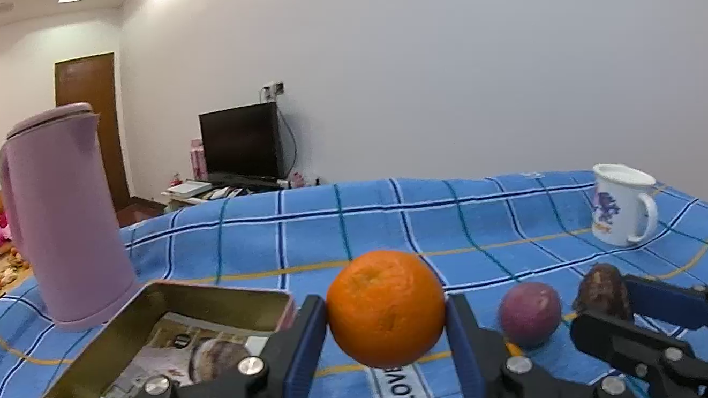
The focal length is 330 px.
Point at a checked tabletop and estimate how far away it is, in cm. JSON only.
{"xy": [341, 224], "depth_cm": 40.1}
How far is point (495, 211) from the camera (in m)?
0.43
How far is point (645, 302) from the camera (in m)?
0.12
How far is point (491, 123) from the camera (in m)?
1.30
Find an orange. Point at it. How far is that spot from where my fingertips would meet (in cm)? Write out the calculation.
Where the fingertips would meet: at (384, 306), depth ≈ 13.1 cm
Orange: at (385, 307), depth ≈ 10.7 cm
Forward = object depth - fingertip depth = 10.7 - 13.1 = -2.4 cm
Right of the fingertips ≈ 0.0 cm
Down from the fingertips ≈ -0.6 cm
Straight-line distance = √(forward² + right² + down²) = √((-2.4)² + 0.0² + (-0.6)²) = 2.5 cm
